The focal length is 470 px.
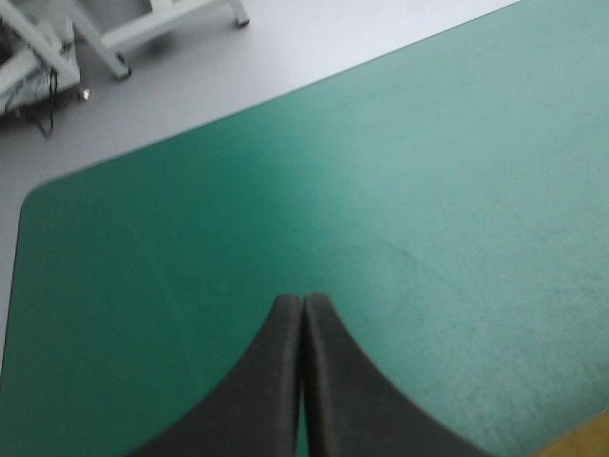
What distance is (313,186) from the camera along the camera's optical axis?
0.45 metres

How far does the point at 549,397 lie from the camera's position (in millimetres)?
318

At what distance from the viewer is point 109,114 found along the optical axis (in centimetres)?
150.8

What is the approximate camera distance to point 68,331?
0.44m

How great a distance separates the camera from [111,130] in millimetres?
1465

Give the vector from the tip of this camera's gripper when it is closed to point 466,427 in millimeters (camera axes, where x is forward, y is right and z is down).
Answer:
(202, 111, 119)

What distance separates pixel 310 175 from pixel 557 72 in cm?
25.1

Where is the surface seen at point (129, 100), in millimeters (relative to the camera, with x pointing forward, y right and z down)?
(1521, -548, -336)

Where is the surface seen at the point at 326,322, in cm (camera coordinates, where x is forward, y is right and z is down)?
(10.0, 0.6, 2.5)

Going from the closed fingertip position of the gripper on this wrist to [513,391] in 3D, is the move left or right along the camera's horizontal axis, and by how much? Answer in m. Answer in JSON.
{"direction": "right", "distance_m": 0.144}

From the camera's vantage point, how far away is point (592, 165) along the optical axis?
0.39 metres

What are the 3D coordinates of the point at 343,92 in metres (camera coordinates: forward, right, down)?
(0.507, 0.047, -0.121)

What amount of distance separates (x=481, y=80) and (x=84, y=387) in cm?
46.1

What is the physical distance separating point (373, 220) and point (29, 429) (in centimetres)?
34.1

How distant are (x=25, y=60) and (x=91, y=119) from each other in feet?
0.86

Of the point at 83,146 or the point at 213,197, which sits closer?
the point at 213,197

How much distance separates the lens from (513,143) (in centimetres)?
42.2

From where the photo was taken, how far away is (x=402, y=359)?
353mm

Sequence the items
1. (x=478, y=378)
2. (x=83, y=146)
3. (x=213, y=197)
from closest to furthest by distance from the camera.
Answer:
(x=478, y=378) → (x=213, y=197) → (x=83, y=146)

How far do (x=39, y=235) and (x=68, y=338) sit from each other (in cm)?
13.3

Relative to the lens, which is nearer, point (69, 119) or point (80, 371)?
point (80, 371)

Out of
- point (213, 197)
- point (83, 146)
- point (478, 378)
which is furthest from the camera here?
point (83, 146)

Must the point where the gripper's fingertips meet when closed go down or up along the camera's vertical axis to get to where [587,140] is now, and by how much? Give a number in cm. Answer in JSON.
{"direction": "up", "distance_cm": 8.6}

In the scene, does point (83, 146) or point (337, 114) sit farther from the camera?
point (83, 146)

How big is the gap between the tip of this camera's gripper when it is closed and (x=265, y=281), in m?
0.30

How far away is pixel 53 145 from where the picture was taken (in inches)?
58.64

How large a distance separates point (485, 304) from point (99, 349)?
1.075 ft
